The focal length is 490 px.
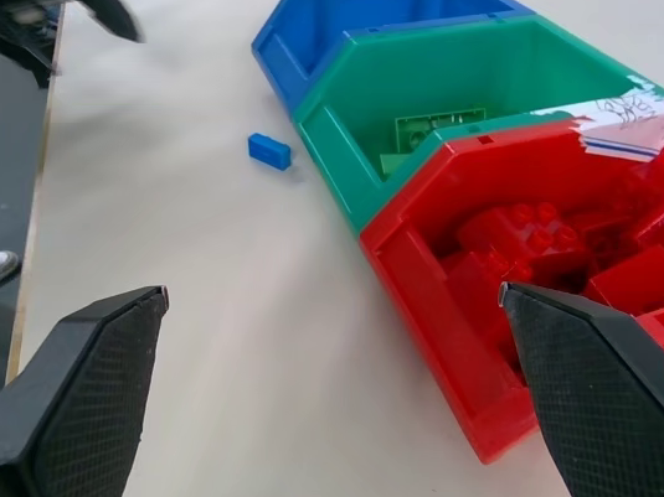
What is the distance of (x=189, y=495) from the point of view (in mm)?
187

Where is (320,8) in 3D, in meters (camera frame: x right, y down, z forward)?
(-0.009, -0.193, 0.395)

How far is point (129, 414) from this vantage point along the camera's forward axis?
0.078 meters

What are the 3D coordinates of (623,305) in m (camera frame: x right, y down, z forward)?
(0.121, 0.024, 0.206)

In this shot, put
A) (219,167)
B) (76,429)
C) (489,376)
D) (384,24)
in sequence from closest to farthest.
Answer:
(76,429)
(489,376)
(219,167)
(384,24)

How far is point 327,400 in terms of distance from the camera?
8.60 inches

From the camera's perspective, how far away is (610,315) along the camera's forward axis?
0.078m

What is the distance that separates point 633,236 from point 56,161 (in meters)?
0.358

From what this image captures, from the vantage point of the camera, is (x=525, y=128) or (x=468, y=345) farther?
(x=525, y=128)

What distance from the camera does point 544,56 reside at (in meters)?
0.323

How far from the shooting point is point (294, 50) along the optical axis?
407mm

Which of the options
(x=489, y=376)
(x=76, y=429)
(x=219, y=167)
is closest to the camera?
(x=76, y=429)

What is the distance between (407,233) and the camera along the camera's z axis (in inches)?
8.98

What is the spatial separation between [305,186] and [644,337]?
266mm

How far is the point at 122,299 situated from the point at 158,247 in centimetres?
21.2

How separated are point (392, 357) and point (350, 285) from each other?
0.049 m

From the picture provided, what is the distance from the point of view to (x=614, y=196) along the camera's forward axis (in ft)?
0.879

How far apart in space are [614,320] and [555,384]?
0.015 meters

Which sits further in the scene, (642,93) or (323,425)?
(642,93)

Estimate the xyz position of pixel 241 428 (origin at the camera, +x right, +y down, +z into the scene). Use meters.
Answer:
(-0.039, 0.078, 0.208)

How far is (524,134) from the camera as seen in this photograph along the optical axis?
0.233m

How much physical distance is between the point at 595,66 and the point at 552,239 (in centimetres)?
12.9

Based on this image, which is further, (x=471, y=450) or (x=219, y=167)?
(x=219, y=167)
